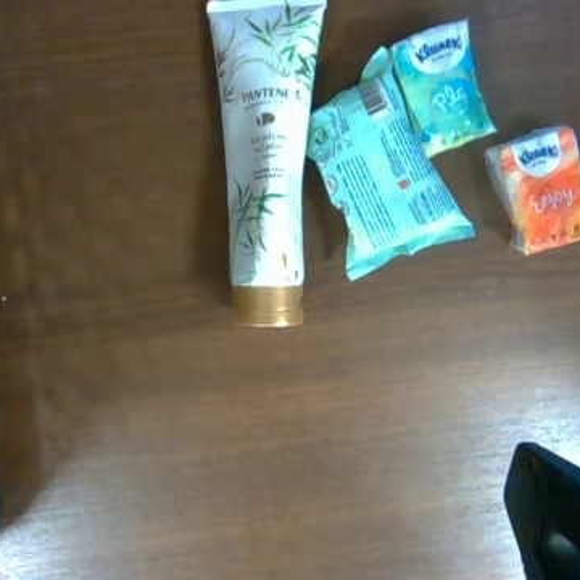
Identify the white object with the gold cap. It is a tube of Pantene hair product.
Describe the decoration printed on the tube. The tube is decorated with green, bamboo-like leaves and stems on a white background.
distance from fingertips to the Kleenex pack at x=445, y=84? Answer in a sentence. The Kleenex pack at x=445, y=84 is 30.4 centimeters away.
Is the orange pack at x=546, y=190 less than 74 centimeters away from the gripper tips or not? yes
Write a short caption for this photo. A Pantene tube, a teal packet and two Kleenex packs lie on a brown wooden surface.
